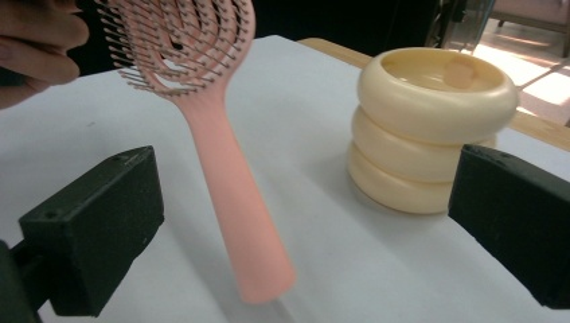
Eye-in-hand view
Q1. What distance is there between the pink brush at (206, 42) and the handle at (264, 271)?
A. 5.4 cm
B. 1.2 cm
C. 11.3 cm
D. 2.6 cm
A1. C.

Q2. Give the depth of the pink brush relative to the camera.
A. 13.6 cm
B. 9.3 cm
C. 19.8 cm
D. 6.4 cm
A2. A.

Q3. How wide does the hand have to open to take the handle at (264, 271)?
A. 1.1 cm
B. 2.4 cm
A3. B.

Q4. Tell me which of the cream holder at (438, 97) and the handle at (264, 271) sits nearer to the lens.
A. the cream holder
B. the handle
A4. B.

